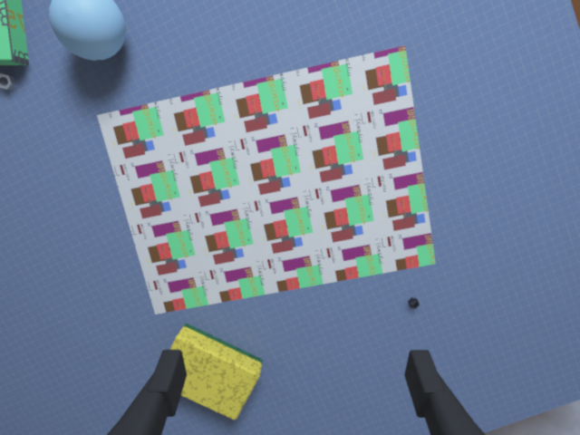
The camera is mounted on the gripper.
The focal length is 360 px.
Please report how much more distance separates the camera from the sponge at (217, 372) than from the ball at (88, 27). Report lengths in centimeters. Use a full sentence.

The distance from the camera to the sponge at (217, 372) exceeds that to the ball at (88, 27) by 7.9 cm.

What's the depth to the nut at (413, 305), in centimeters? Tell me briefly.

The depth at the nut at (413, 305) is 37.3 cm.

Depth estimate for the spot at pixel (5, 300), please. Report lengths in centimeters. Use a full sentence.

Seen from the camera, the spot at pixel (5, 300) lies at a depth of 39.2 cm.

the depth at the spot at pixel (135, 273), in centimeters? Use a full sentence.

The distance from the camera to the spot at pixel (135, 273) is 38.1 cm.

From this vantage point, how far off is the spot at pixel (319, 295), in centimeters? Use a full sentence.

In this image, the depth of the spot at pixel (319, 295) is roughly 37.8 cm.

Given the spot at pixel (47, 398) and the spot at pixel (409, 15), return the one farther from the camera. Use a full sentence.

Out of the spot at pixel (47, 398) and the spot at pixel (409, 15), the one further from the camera is the spot at pixel (47, 398).

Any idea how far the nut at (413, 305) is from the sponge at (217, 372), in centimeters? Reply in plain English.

Straight-line distance, the nut at (413, 305) to the sponge at (217, 372): 21.1 cm.

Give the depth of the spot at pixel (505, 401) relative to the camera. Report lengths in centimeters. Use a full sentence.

The spot at pixel (505, 401) lies at roughly 39.2 cm from the camera.

